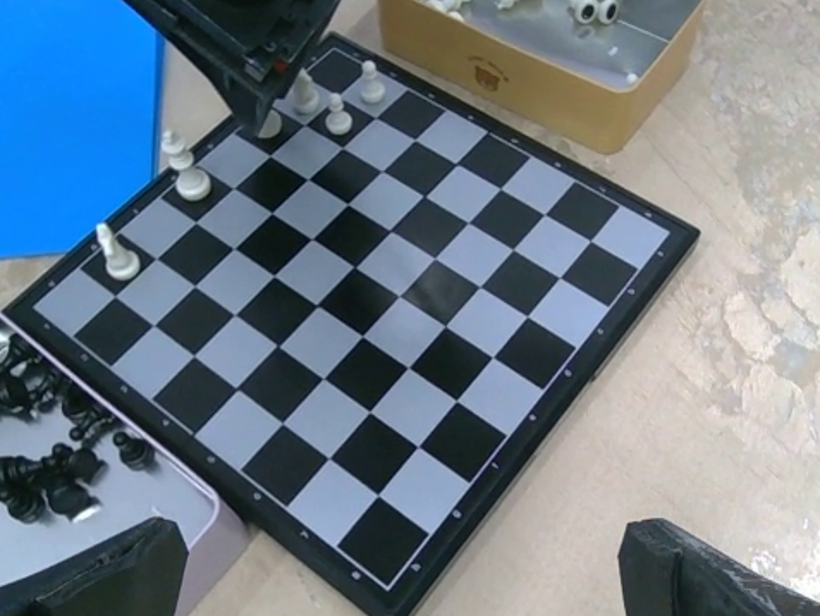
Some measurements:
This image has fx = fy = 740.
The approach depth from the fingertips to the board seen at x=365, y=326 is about 8.7 inches.
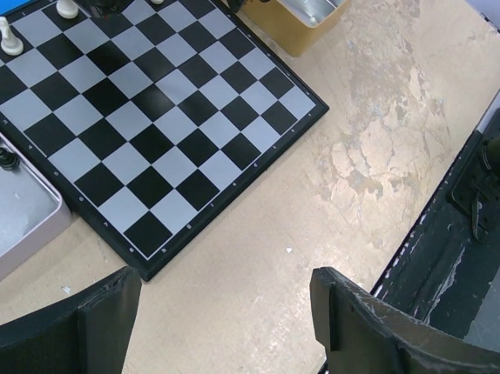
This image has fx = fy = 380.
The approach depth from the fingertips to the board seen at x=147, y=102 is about 9.8 inches.
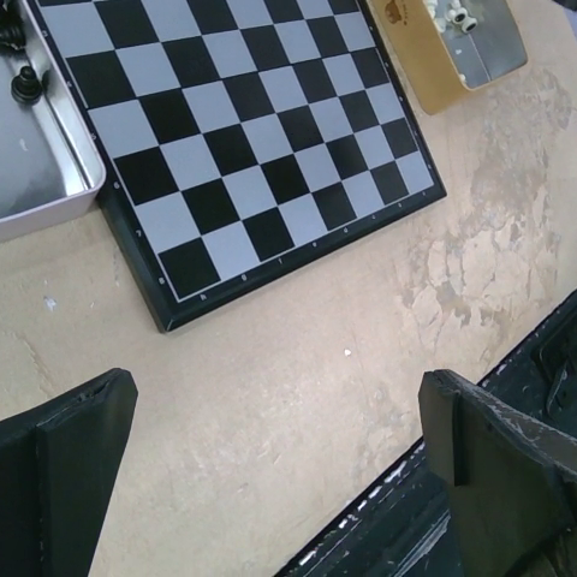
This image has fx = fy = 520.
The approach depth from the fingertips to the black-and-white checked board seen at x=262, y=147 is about 9.6 inches.
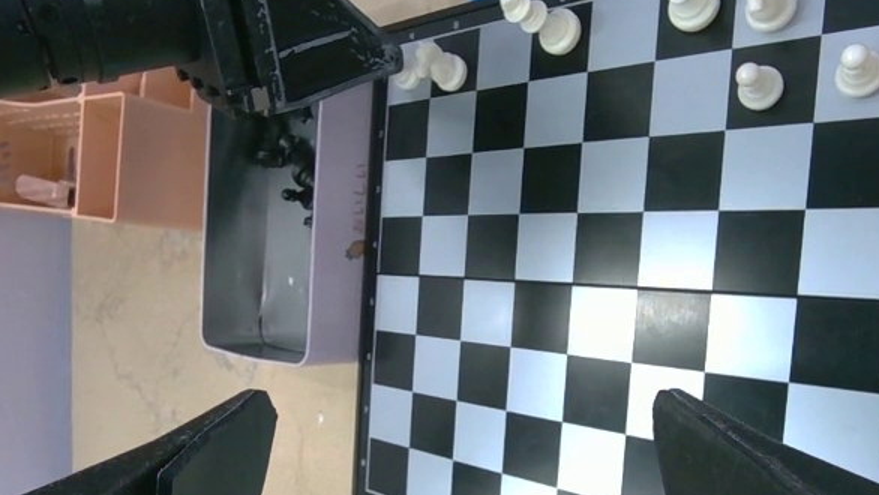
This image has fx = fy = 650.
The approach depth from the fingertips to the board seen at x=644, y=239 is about 4.9 inches.
